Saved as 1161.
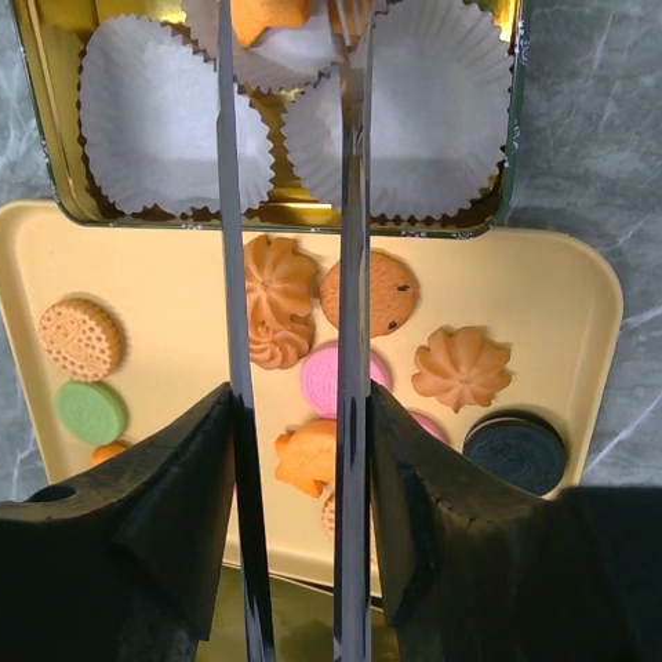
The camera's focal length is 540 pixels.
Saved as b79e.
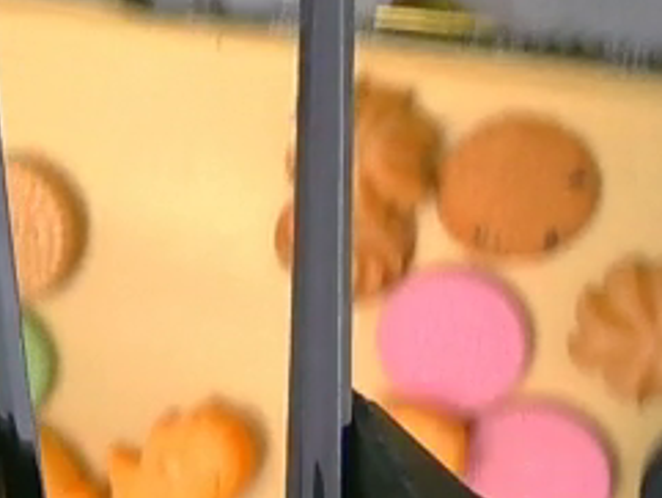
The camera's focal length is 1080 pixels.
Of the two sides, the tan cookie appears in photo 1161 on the left.
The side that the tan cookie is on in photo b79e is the right.
